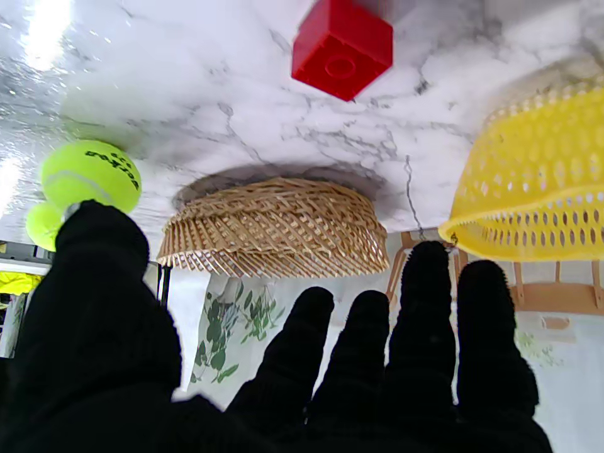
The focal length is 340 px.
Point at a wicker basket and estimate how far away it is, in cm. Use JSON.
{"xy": [274, 228], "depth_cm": 28.9}
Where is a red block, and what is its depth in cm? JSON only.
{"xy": [344, 41], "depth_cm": 12.7}
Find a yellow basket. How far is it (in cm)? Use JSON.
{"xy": [601, 177], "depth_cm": 14.0}
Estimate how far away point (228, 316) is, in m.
1.087
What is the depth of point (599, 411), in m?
0.535
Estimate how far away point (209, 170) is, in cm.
31.7
